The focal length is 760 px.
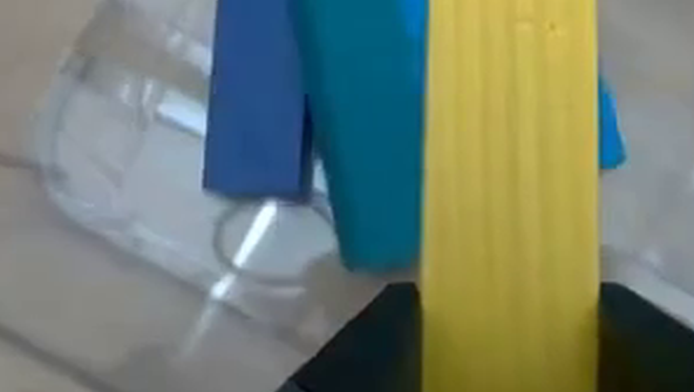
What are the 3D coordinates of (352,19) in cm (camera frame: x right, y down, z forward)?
(0.2, -4.5, 19.4)

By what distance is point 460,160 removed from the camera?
4.04 inches

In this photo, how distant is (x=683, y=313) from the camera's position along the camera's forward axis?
0.659 feet

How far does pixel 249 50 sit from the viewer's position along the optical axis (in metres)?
0.197

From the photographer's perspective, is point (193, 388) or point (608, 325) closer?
point (608, 325)

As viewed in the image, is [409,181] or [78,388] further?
[78,388]

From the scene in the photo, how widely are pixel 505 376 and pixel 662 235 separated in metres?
0.126

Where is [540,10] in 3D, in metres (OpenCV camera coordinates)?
(0.027, -0.026, 0.105)

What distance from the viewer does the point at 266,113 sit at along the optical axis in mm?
195

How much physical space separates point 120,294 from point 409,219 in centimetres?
8.2

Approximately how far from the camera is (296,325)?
0.207 m

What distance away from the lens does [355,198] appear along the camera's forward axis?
0.619ft

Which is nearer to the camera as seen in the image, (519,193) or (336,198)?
(519,193)

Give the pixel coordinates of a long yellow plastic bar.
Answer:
(512, 144)

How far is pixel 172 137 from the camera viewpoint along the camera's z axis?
215 millimetres

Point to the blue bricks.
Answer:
(261, 62)

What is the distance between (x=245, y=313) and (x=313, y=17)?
0.080 metres

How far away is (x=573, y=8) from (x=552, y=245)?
0.034m

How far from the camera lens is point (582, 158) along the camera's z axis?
100 millimetres

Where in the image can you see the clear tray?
[151,109]
